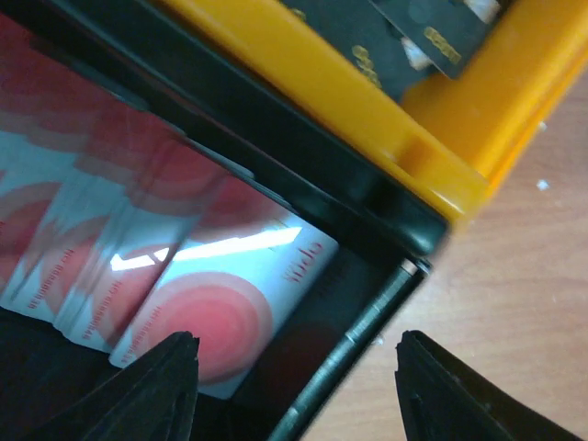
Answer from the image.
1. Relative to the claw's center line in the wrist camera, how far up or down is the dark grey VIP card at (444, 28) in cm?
8.1 cm up.
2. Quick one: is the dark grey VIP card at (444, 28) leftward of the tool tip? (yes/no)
No.
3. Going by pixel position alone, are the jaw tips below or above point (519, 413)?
Above.
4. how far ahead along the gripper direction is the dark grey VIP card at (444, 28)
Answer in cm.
6.9 cm.
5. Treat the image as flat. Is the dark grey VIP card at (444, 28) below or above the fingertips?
Above.
